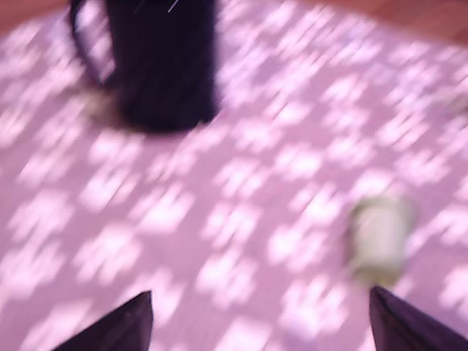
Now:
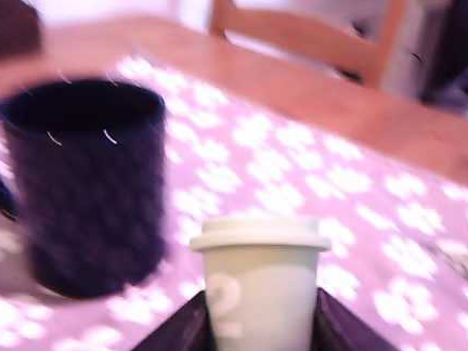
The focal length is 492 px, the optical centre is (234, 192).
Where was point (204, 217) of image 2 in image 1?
[247, 80]
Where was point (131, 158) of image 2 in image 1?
[197, 19]
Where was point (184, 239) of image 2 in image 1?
[233, 95]
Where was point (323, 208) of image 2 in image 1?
[341, 69]
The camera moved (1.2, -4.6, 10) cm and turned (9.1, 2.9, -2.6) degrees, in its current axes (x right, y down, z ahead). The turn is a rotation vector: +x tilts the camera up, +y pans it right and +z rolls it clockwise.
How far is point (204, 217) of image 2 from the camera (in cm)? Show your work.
Same point in image 1: (247, 80)
Lens distortion: small
Without the rotation = (247, 80) rotated by (-9.1, -2.9, 2.6) degrees = (225, 160)
Parallax in y = 160 - 217 = -57 px
Pixels from centre = 160 - 192 = -32 px
Depth = (focal length * move down - pixels from centre * move ahead) / parallax = (492 * (-4.6) - (-32) * 10) / (-57) = (-2263.2 - (-320)) / (-57) = -1943.2 / (-57) = 34.1 cm
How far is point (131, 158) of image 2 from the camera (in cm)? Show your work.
Same point in image 1: (197, 19)
Lens distortion: small
Without the rotation = (197, 19) rotated by (-9.1, -2.9, 2.6) degrees = (180, 100)
Parallax in y = 100 - 158 = -58 px
Pixels from centre = 100 - 192 = -92 px
Depth = (focal length * move down - pixels from centre * move ahead) / parallax = (492 * (-4.6) - (-92) * 10) / (-58) = (-2263.2 - (-920)) / (-58) = -1343.2 / (-58) = 23.2 cm
